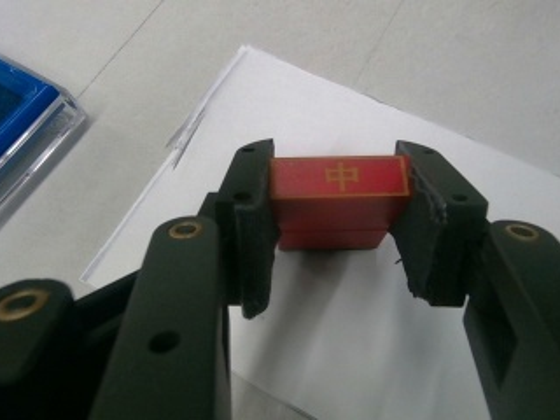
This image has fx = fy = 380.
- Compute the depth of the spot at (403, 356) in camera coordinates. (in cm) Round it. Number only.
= 11
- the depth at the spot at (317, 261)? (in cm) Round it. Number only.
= 12
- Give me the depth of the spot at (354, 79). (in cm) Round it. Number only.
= 15
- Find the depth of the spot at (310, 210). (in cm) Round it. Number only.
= 10
